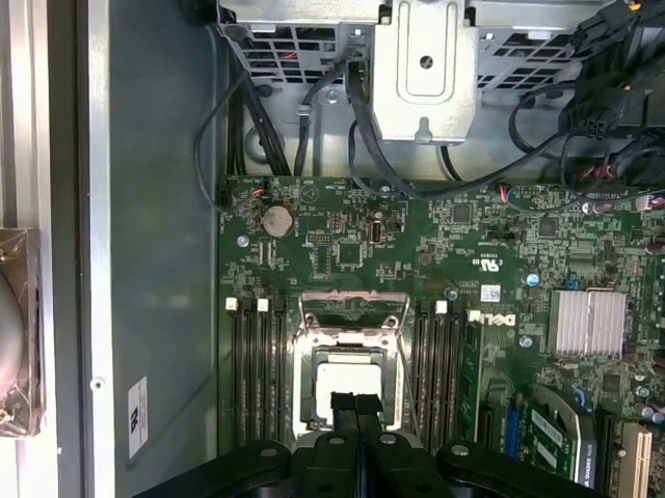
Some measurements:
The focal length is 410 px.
Which is nearer to us in this shot, the spot at (247, 121) or the spot at (152, 88)?
A. the spot at (152, 88)
B. the spot at (247, 121)

A.

What's the distance from my viewpoint to the motherboard at pixel (488, 238)?
A. 19.9 in
B. 36.1 in
C. 6.0 in
D. 10.9 in

D.

At what distance from the camera does the spot at (43, 322) appear?
A. 46.1 in
B. 23.6 in
C. 6.2 in
D. 12.1 in

D.

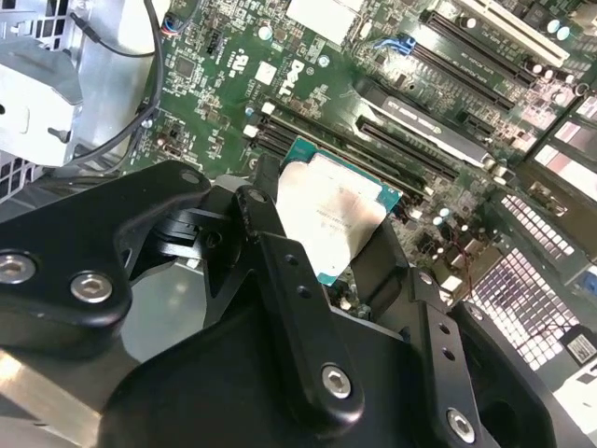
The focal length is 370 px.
Which is nearer to us in this shot, the spot at (196, 245) or the spot at (450, 252)?
A. the spot at (196, 245)
B. the spot at (450, 252)

A.

What's the distance from my viewpoint to the spot at (217, 74)?
A. 10.5 in
B. 4.9 in

A.

At what distance from the camera does the spot at (358, 15) appear?
A. 14.8 in
B. 6.2 in
C. 9.6 in
D. 4.0 in

C.

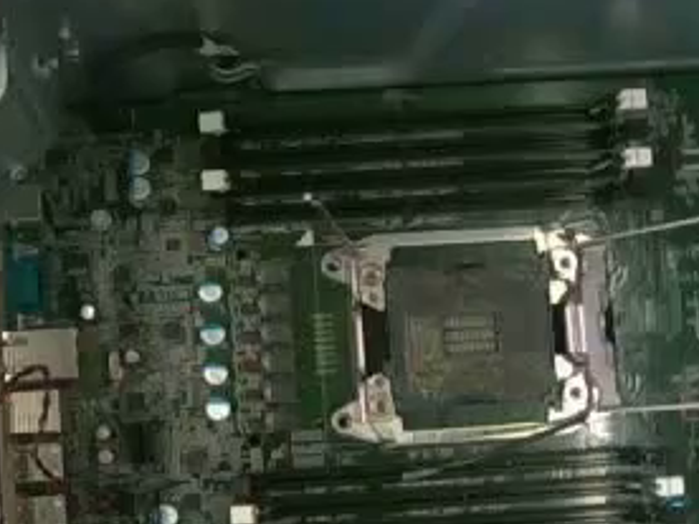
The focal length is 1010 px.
What's the distance from my viewpoint to the spot at (274, 449)?
A. 7.2 in
B. 26.6 in
C. 13.9 in
D. 3.8 in

C.

At what distance from the camera does the spot at (477, 272) appear?
A. 14.5 in
B. 8.6 in

A.

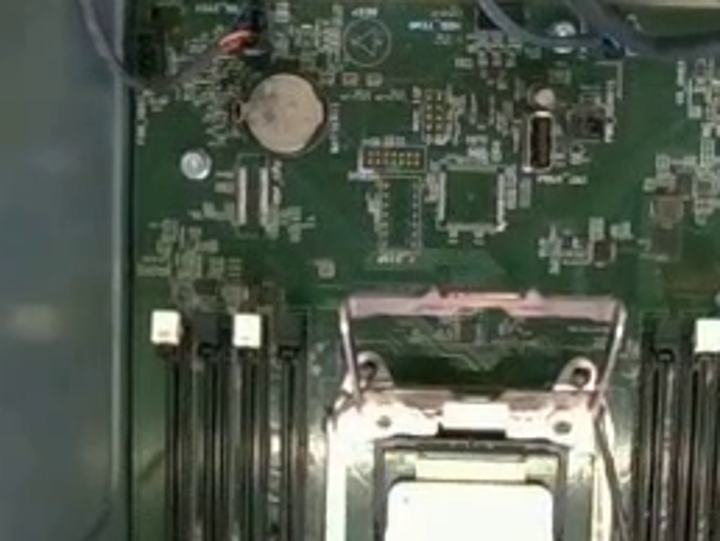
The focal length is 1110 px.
What's the distance from my viewpoint to the cpu at pixel (464, 528)?
A. 11.6 in
B. 5.4 in
C. 1.2 in
D. 2.5 in

A.

At what distance from the camera does the spot at (99, 305) appear?
A. 7.7 in
B. 3.7 in
C. 11.1 in
D. 5.3 in

C.

